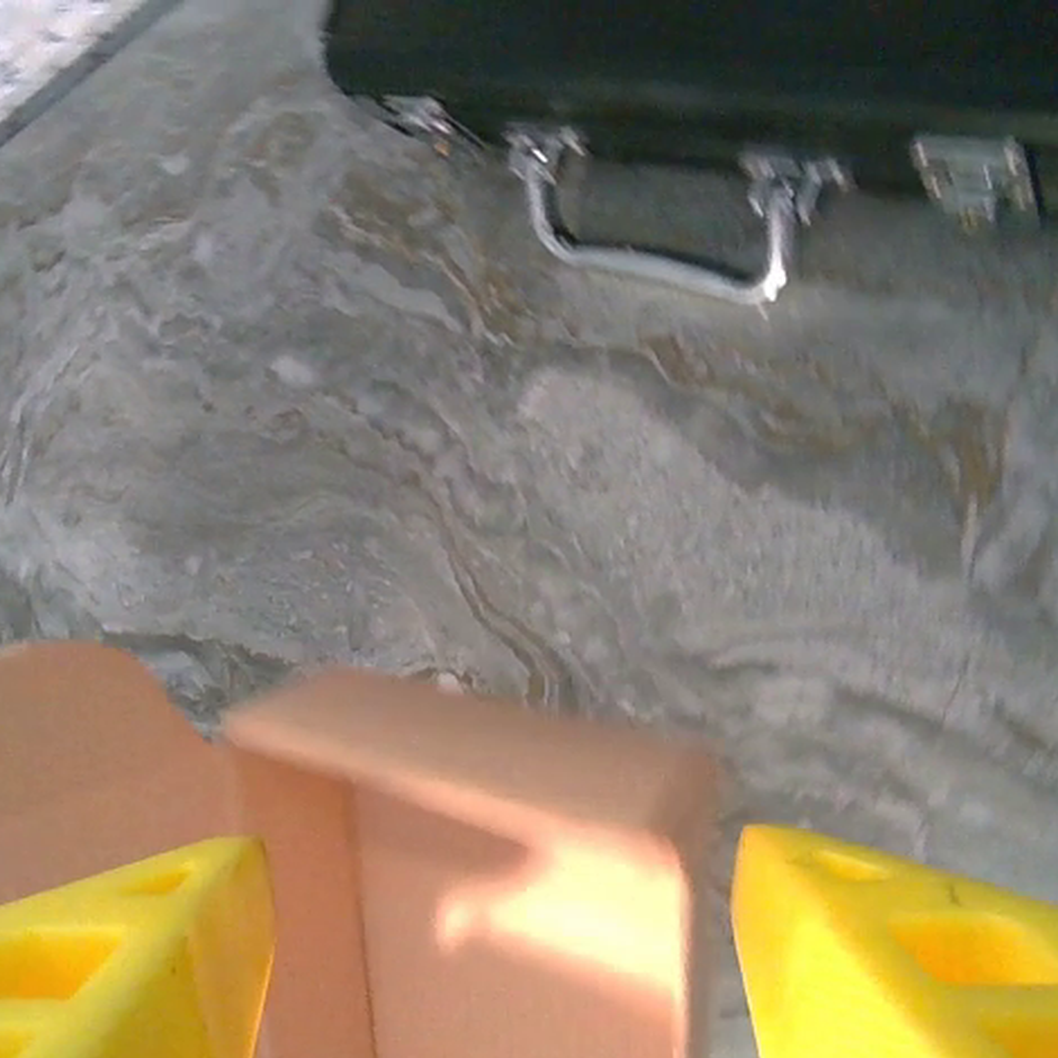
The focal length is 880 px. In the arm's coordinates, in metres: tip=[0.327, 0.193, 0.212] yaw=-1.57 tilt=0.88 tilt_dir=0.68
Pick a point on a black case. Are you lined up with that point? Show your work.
Black case: at (1034, 111)
Where the gripper would land, going straight down: (919, 770)
Gap right in the picture ≈ 0.054 m
Gap up in the picture ≈ 0.142 m
Picture right, in the arm's axes = (cos(yaw), sin(yaw)) = (cos(-1.57), sin(-1.57)) = (0.001, -1.000)
Picture up, in the arm's axes = (-sin(yaw), cos(yaw)) = (1.000, 0.001)
Move = gap right × picture right + gap up × picture up = 0.054 × (0.001, -1.000) + 0.142 × (1.000, 0.001) = (0.142, -0.054) m
Goal = tip + move = (0.327, 0.193) + (0.142, -0.054) = (0.469, 0.139) m
Length of the move = √(0.142² + (-0.054)²) = 0.152 m
Lined up (within 0.02 m)? 0.152 ≥ 0.02, so no
